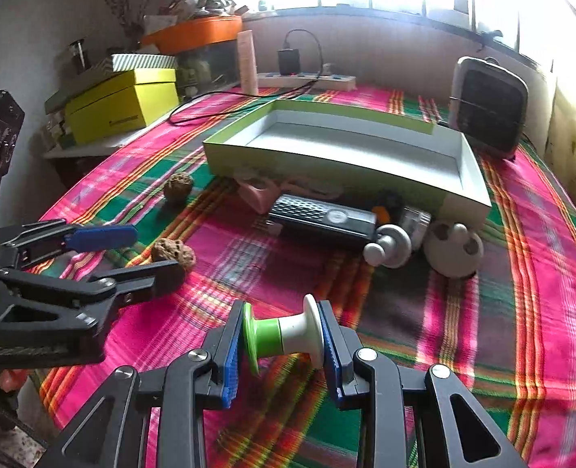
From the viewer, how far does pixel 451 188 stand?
199 millimetres

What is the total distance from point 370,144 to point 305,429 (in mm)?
269

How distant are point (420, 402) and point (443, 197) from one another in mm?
130

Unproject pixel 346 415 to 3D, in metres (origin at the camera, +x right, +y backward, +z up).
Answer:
(0.027, -0.089, -0.081)

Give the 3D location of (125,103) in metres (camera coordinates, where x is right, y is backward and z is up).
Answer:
(-0.319, -0.372, 0.266)

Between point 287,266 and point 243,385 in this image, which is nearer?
point 243,385

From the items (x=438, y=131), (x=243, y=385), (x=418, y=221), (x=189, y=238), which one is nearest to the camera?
(x=243, y=385)

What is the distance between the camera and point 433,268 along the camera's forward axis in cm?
14.2

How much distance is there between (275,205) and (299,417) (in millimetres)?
122

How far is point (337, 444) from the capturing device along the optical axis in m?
0.079

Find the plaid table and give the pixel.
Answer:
[524, 297]

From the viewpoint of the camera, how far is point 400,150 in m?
0.249

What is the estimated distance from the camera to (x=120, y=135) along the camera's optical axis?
16.04 inches

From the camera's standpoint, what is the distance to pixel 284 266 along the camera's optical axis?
0.152 m

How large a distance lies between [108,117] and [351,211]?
54.4 cm

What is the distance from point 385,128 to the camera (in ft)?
0.855

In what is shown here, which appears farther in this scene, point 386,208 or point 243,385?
point 386,208

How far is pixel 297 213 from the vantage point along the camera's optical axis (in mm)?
154
